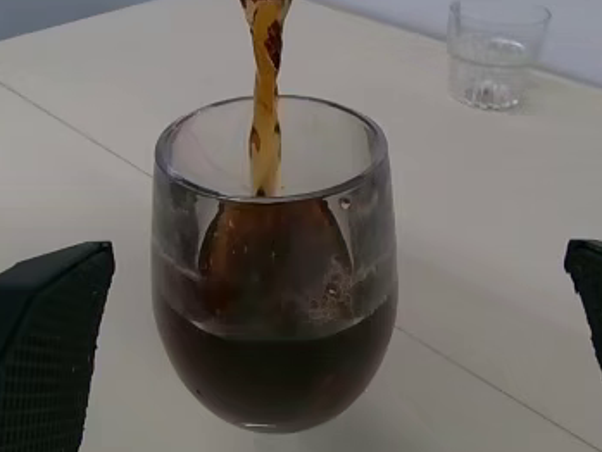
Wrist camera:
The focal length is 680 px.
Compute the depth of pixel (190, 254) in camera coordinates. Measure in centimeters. 16.1
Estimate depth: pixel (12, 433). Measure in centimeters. 6.6
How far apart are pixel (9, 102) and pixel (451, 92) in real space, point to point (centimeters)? 38.5
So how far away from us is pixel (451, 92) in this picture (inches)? 24.0
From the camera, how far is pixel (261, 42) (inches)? 6.9
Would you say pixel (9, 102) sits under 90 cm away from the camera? yes
